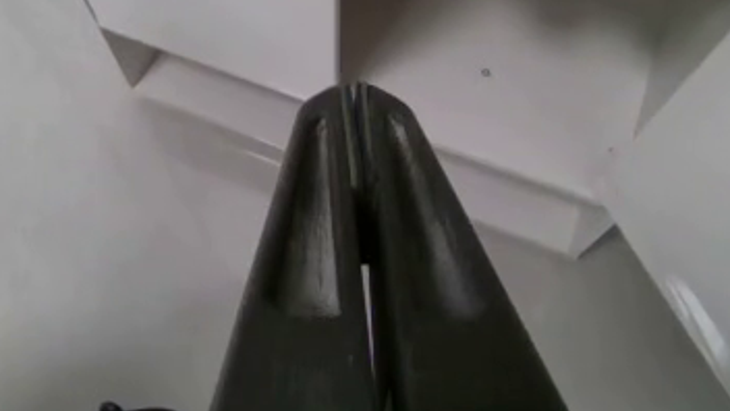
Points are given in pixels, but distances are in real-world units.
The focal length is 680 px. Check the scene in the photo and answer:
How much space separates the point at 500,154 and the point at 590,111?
0.102 meters

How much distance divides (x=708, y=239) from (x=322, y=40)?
0.344 metres

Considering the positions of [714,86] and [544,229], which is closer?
[714,86]

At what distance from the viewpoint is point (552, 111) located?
70.1 cm

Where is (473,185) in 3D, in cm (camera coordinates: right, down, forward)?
(12.6, -2.5, 81.9)

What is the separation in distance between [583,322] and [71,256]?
60.9 centimetres

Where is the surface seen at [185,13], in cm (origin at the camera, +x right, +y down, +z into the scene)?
(-17.2, -18.5, 62.9)

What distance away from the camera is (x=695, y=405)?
2.545ft

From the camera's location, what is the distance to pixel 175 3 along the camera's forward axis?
0.618m

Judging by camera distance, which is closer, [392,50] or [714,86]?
[714,86]

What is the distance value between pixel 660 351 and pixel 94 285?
652 millimetres

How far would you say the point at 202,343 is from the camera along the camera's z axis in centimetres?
79.7

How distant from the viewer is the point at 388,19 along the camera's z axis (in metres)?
0.731

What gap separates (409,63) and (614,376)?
0.408 m

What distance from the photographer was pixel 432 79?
0.712m

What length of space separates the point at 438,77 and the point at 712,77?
296mm

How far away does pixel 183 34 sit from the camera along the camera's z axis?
2.194 ft

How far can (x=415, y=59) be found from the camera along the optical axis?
71.9cm

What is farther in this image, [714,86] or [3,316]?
[3,316]

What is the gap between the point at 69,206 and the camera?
2.747 feet

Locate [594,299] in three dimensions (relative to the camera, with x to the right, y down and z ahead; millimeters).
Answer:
(257, 104, 807)
